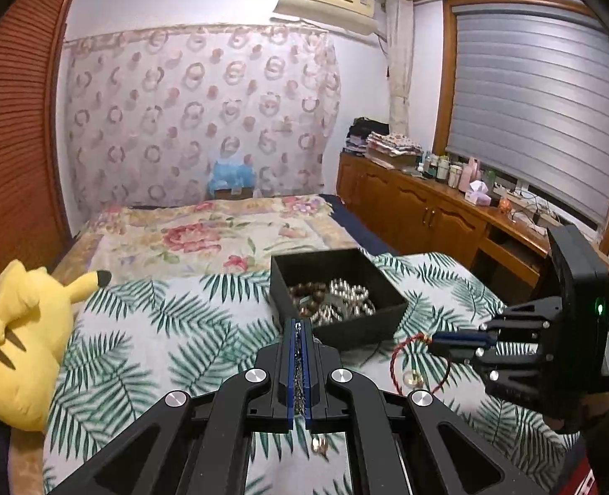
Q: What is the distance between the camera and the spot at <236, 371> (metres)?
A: 0.23 m
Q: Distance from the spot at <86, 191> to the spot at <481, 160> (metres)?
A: 3.01 m
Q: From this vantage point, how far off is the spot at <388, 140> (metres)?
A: 1.67 m
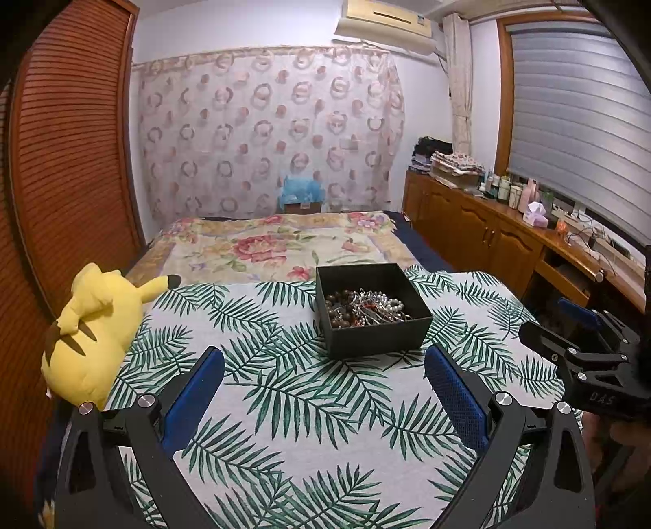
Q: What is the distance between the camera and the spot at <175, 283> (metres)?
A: 0.68 m
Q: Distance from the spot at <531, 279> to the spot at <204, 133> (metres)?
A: 2.44 m
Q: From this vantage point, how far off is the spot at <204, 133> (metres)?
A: 1.60 m
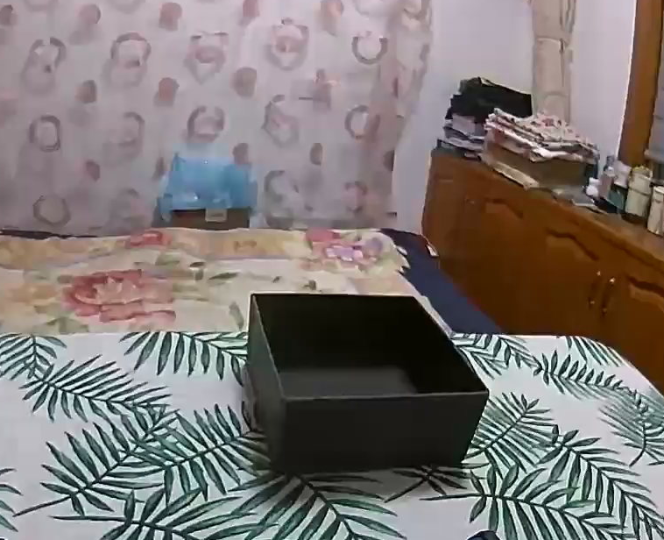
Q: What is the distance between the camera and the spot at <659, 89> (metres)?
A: 1.70 m
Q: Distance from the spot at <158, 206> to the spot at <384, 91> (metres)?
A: 1.04 m
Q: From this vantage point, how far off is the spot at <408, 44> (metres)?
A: 2.16 m
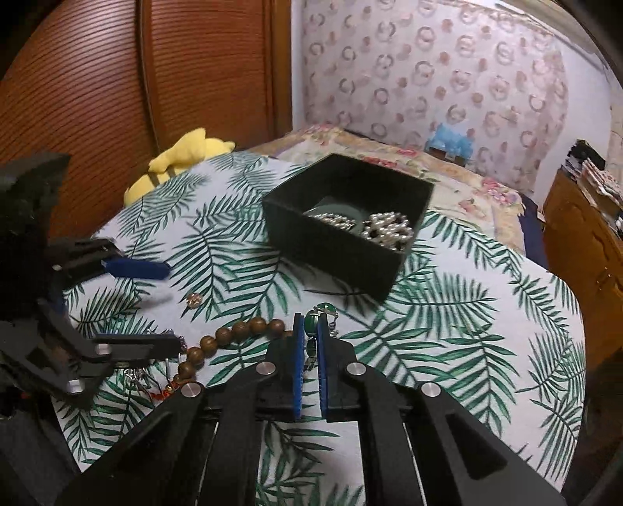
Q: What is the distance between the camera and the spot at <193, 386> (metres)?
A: 0.07 m
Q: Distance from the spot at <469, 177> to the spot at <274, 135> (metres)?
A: 1.14 m
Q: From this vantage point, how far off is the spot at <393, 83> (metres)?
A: 1.43 m
